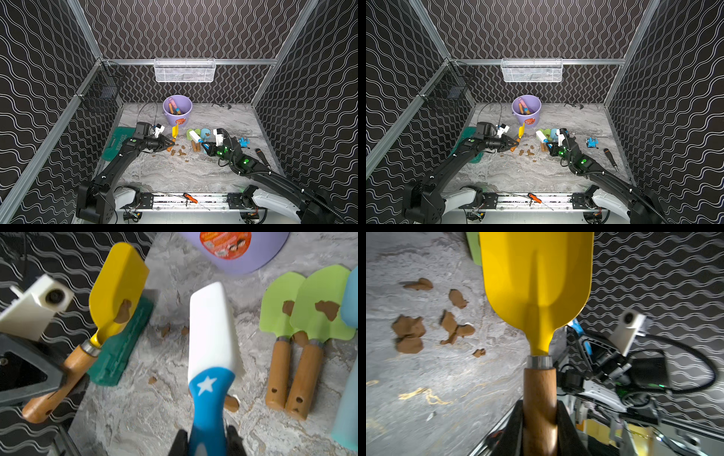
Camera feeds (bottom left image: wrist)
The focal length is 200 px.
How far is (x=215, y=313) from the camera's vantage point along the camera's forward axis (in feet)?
0.47

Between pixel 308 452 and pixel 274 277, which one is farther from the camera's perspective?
pixel 274 277

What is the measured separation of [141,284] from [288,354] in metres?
0.20

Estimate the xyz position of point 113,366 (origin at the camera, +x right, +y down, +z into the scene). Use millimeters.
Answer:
(-157, 51, 522)

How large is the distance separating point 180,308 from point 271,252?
23.1cm

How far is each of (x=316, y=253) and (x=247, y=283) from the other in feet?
0.38

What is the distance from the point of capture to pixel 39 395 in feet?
0.68

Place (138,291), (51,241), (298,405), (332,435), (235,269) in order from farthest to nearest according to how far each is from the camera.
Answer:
(51,241) > (235,269) > (138,291) > (298,405) > (332,435)

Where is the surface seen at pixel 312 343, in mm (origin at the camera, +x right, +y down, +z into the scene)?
(165, -1, 219)

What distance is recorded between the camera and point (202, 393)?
10.6cm

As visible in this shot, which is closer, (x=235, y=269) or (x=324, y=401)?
(x=324, y=401)

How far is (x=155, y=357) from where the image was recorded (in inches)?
18.46

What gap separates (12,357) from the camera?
8.56 inches

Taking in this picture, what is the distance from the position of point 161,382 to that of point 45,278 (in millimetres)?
257

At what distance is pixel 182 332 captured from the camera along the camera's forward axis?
1.388 ft

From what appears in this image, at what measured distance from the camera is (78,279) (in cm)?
67.8

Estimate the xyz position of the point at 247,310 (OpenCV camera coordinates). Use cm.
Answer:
(12.0, -5.5, 32.4)

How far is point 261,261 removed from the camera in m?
0.31

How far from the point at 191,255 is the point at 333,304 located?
379mm

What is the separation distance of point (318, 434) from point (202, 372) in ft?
0.59

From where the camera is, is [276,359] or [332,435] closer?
[332,435]

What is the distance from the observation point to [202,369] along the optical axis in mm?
120

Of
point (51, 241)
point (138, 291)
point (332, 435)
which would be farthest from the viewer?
point (51, 241)
